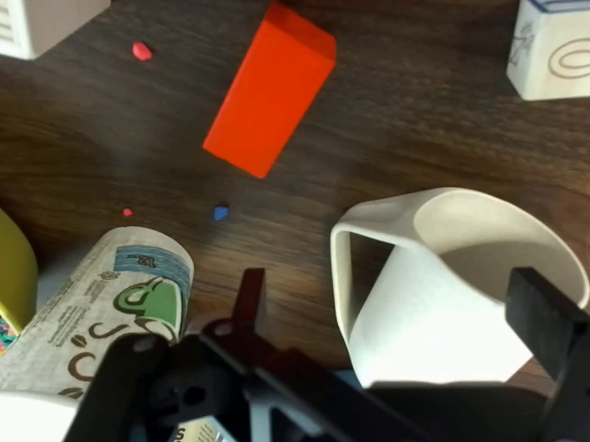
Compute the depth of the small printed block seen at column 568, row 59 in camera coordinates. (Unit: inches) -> 6.0 in
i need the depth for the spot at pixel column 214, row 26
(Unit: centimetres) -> 18.4 cm
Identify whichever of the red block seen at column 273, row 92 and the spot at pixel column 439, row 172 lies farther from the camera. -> The spot at pixel column 439, row 172
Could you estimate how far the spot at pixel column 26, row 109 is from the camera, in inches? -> 8.5 in
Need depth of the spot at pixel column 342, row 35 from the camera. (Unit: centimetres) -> 18.2 cm
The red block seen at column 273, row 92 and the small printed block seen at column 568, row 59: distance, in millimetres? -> 103 mm
